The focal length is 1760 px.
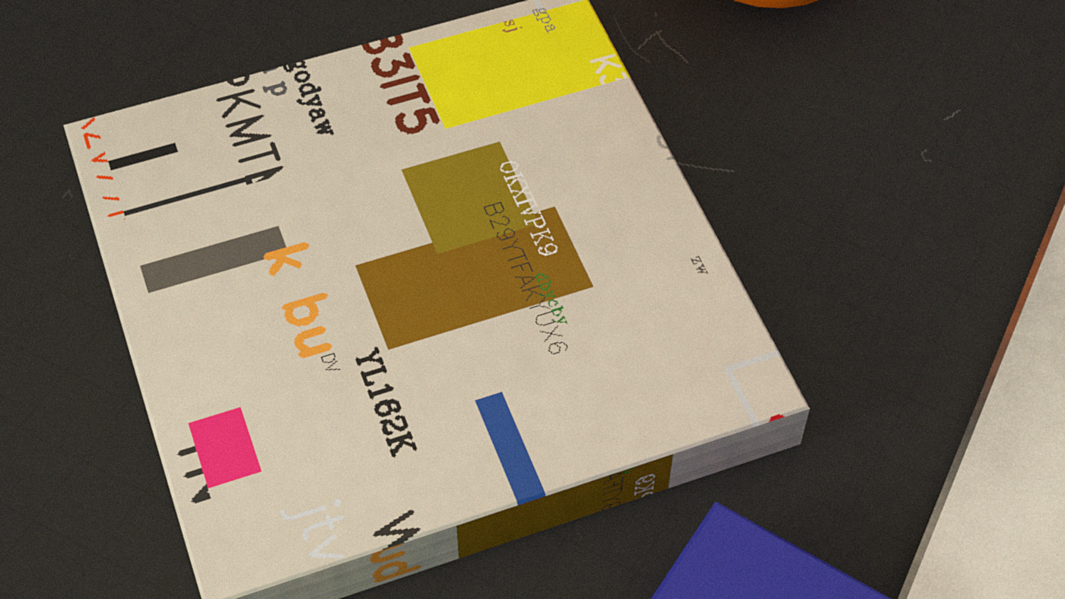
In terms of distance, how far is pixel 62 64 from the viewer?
1.837ft

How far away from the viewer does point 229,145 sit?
0.515m

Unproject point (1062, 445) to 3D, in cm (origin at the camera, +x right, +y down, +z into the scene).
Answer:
(14.1, 3.9, 46.8)

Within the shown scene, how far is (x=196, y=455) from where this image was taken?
0.456 metres

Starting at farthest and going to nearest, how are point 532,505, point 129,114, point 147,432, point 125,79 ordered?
point 125,79, point 129,114, point 147,432, point 532,505

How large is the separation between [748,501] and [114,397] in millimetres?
177

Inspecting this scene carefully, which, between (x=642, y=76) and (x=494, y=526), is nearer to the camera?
(x=494, y=526)

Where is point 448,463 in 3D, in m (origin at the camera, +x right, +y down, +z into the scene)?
(-0.022, 0.042, 0.455)

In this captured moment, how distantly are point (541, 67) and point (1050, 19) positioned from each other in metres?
0.172

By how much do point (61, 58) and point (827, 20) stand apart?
24.6 centimetres

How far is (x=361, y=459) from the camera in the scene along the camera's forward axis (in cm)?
45.5

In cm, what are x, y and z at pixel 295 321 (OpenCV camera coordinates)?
(-6.5, 0.6, 48.0)

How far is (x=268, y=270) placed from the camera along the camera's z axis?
0.489m

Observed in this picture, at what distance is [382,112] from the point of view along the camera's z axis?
522 millimetres

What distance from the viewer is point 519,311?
0.482 meters

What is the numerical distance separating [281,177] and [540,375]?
10.0cm

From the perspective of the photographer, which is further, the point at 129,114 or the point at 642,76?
the point at 642,76

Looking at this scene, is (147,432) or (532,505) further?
(147,432)

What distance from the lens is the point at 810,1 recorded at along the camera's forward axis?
55.6cm

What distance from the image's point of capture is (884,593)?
0.457 meters

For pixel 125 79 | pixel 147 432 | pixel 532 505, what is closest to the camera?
pixel 532 505

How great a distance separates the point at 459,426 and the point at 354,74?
12.8 centimetres

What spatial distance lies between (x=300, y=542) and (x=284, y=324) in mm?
67
